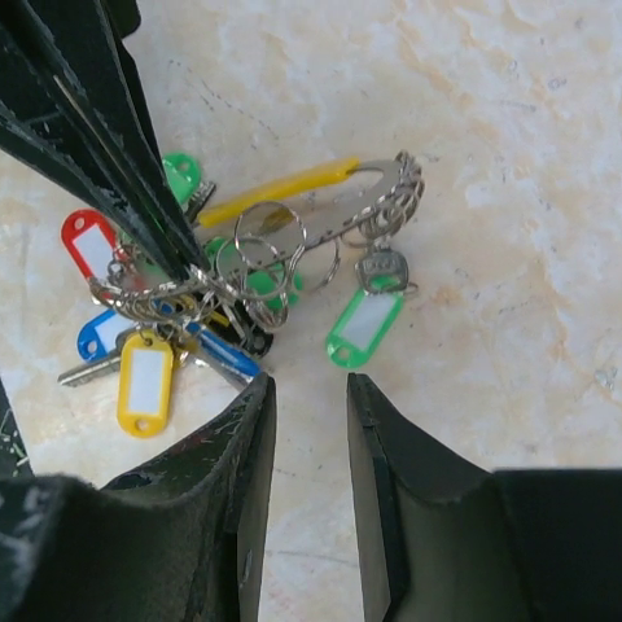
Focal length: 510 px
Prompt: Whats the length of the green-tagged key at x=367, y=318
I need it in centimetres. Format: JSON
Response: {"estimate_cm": 4.1}

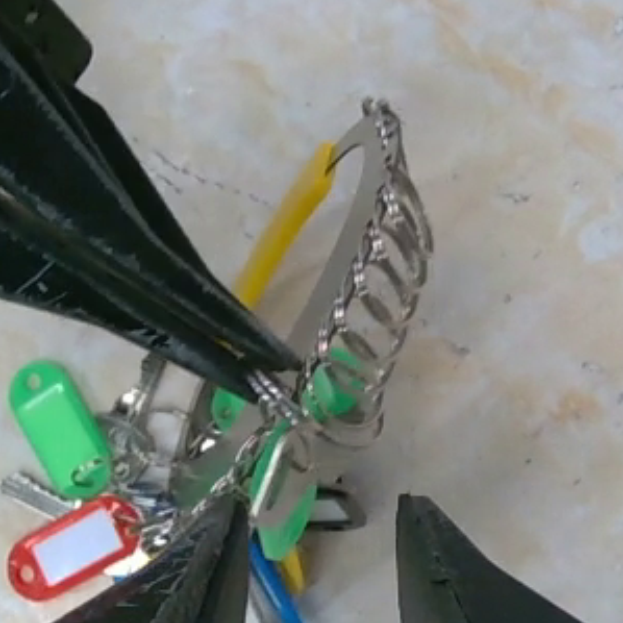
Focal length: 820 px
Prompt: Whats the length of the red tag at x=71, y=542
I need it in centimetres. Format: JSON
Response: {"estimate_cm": 4.9}

